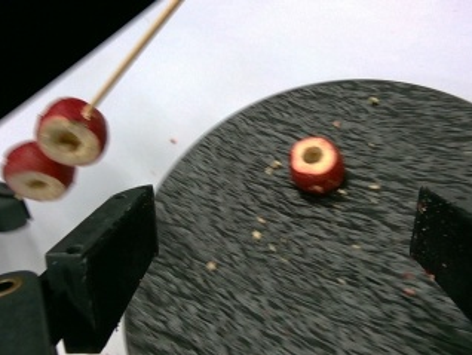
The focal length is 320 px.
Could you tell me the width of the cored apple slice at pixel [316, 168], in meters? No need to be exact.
0.03
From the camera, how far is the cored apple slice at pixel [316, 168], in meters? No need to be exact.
0.17
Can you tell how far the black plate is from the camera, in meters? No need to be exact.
0.15
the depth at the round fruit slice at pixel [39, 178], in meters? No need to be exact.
0.15
